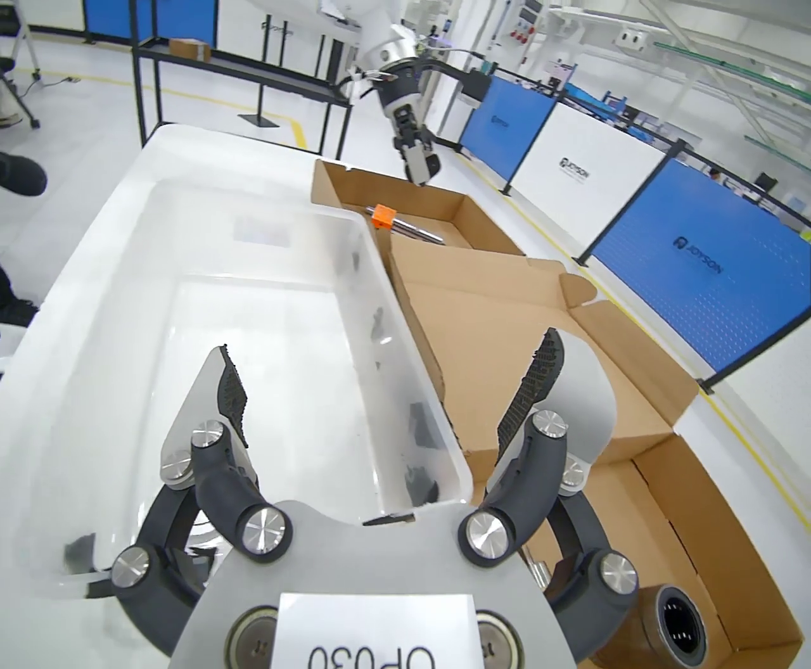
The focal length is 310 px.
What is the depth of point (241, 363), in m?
0.279
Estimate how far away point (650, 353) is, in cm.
35.1
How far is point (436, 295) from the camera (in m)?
0.362
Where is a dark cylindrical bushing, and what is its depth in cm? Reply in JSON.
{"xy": [663, 633], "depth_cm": 16.8}
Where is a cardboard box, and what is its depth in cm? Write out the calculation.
Pixel: (195, 49)
Endpoints: (169, 45), (210, 52)
Apparent size = √((210 - 169)² + (52 - 45)²) = 42 px
True size ≈ 16.0 cm
Distance = focal length × true size / apparent size = 310 × 16.0 / 42 = 118.1 cm
